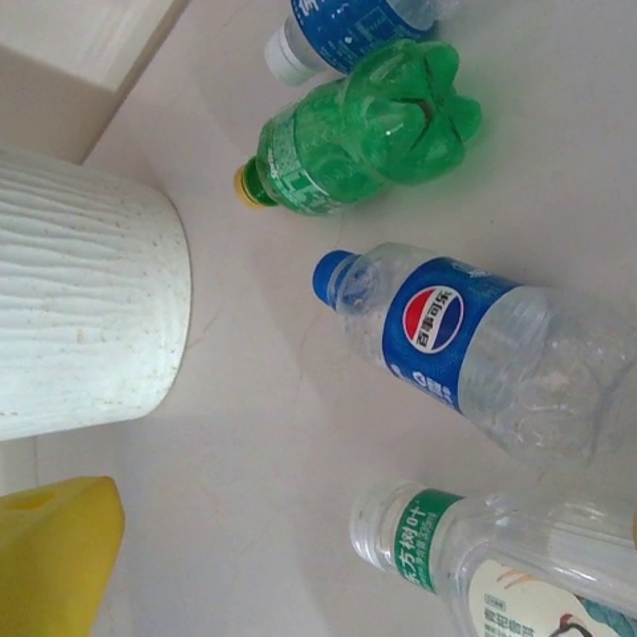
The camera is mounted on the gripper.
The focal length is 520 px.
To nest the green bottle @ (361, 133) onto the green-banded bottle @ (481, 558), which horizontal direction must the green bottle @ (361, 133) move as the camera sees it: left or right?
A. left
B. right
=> B
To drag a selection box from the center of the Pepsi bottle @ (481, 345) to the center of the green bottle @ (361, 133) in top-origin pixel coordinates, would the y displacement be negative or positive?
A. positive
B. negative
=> B
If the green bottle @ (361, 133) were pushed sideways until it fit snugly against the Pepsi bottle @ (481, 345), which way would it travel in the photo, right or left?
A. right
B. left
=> A
